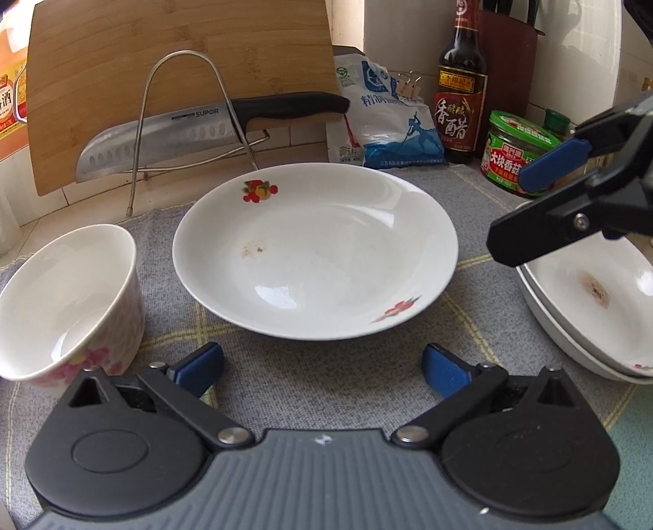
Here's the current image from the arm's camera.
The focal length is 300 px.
how much farther pixel <326, 156> is than pixel <439, 306> - 18.3 cm
pixel <332, 198> depth value - 25.0 cm
less depth (pixel <422, 30> vs pixel <583, 265>) - pixel <583, 265>
estimated depth of pixel <138, 197> - 28.6 cm
